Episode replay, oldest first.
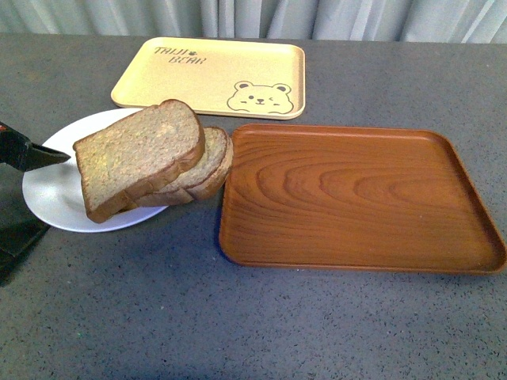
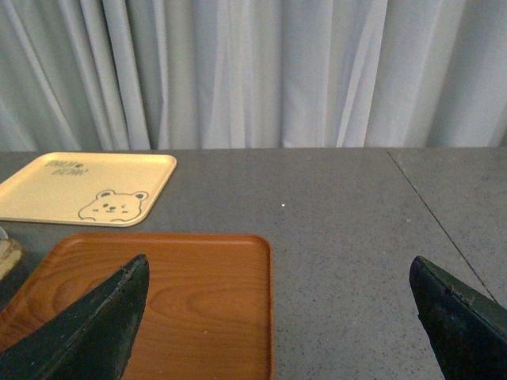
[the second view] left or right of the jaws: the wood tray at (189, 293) left
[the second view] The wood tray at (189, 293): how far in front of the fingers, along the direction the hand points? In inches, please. 7.6
